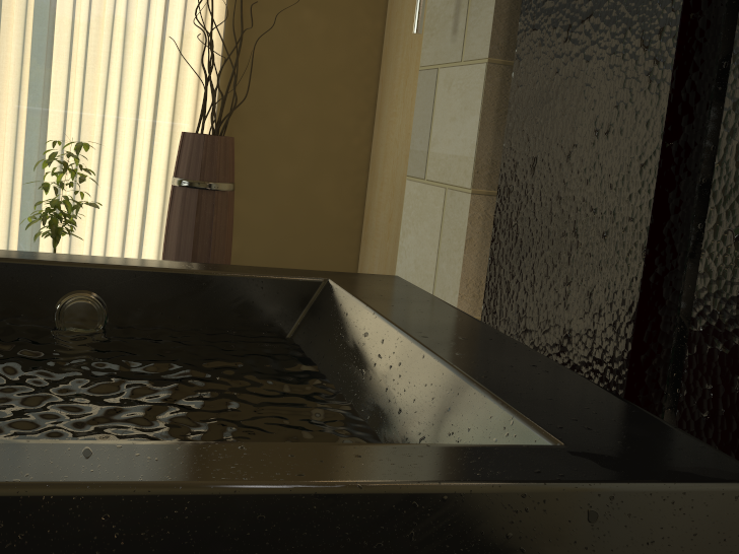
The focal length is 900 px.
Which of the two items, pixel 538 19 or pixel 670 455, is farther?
pixel 538 19

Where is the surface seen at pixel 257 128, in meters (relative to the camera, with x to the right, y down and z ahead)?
(-0.48, -0.64, 3.81)

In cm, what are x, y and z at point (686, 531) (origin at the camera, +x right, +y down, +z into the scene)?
(28, 23, 82)

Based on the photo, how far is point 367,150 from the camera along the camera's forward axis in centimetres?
398

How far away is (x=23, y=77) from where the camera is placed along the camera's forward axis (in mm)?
3459

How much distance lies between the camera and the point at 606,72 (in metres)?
1.65

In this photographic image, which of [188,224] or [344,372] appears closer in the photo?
[344,372]

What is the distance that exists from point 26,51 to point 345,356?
2.60m

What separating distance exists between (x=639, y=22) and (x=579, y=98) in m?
0.21

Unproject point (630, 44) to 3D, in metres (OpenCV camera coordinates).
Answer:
(0.46, -0.41, 1.58)

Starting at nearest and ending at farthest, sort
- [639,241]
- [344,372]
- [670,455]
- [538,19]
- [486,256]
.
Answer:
1. [670,455]
2. [344,372]
3. [639,241]
4. [538,19]
5. [486,256]

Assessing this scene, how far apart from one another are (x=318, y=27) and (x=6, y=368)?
2.82 metres

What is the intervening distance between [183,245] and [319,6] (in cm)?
137

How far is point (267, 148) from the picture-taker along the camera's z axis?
3842 mm

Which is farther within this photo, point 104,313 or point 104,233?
point 104,233

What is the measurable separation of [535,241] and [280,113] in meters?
2.19

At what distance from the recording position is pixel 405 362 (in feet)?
4.07

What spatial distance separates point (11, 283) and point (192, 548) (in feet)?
3.26

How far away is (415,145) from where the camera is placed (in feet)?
8.27

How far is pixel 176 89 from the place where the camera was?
3650mm

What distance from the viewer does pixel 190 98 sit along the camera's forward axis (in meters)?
3.68

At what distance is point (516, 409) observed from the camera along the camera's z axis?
974mm

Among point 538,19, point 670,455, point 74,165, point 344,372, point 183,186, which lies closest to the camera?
point 670,455
